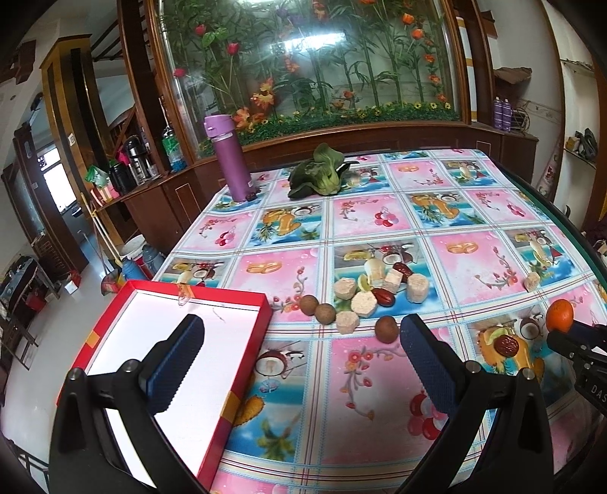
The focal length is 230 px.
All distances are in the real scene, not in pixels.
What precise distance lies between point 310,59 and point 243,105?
473 mm

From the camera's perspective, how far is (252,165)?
1.302 m

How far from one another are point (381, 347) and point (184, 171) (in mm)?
1481

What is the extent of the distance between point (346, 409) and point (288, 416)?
1.97 inches

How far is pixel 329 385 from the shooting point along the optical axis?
0.598ft

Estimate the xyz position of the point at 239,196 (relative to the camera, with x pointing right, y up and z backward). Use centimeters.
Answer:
(-14.7, 13.0, -54.0)

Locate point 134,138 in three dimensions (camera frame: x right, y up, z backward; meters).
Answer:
(-1.264, 0.844, -1.282)

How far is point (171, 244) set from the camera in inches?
59.86

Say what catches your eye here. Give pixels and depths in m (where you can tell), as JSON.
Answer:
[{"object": "held orange", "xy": [560, 315]}, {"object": "purple bottle", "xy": [228, 160], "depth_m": 0.488}, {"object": "bok choy", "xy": [319, 175], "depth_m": 0.436}, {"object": "red box", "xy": [228, 295], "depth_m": 0.258}]

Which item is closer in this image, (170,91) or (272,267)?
(272,267)

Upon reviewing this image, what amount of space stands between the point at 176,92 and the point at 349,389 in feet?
5.376

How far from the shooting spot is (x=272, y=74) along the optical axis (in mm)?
1031

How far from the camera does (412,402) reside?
14.9 cm

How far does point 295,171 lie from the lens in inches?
16.56

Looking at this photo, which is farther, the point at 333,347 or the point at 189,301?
the point at 189,301

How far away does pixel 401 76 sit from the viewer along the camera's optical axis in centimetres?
100.3

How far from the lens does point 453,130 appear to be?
1.048 meters

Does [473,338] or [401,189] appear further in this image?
[401,189]
